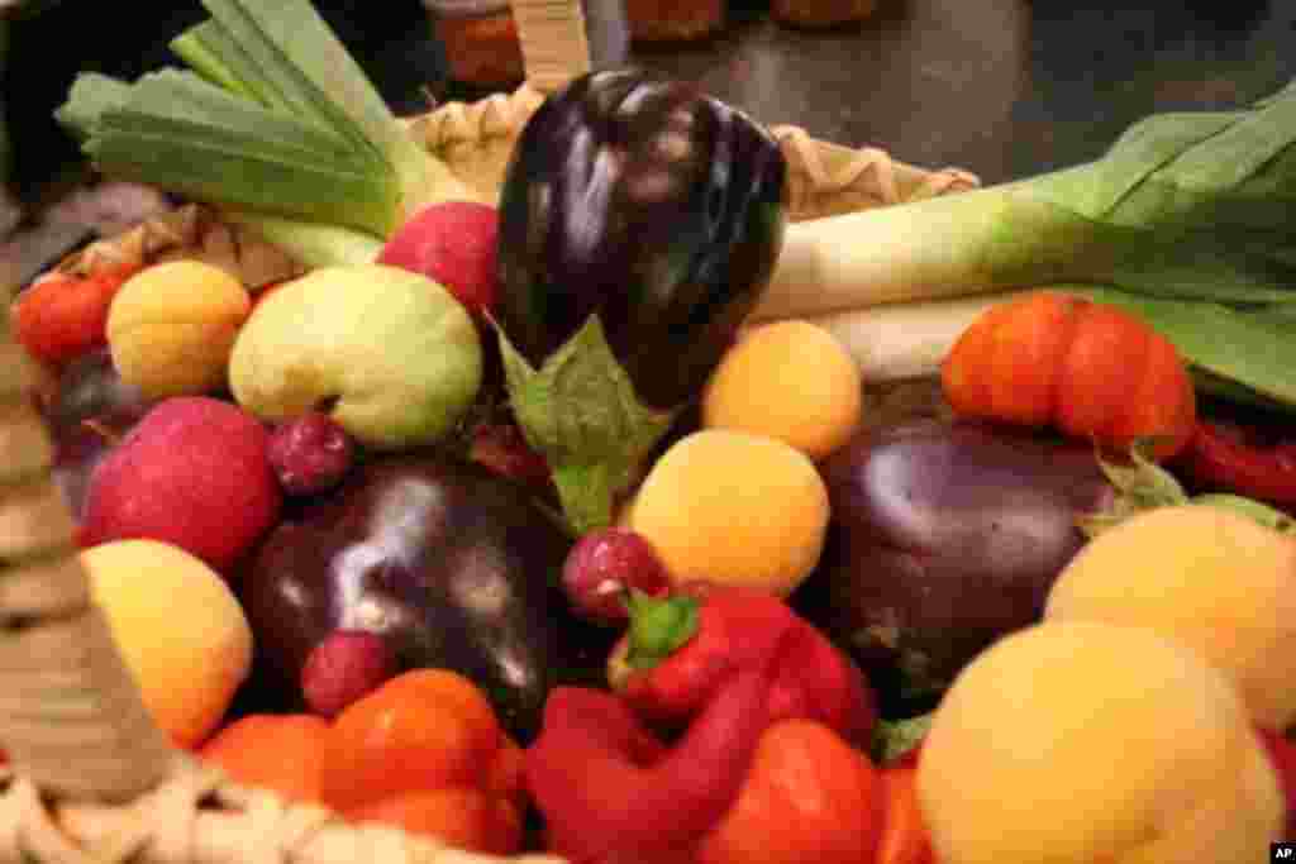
### Could you estimate how far the red apple located at 185,482 is from the camera?
0.509 m

### how wide the small eggplant located at 629,268 is?
0.074 m

### What's your best estimate of how long the small eggplant located at 629,268 is?
0.127 m

### the red apple located at 185,482 how wide
0.050 m

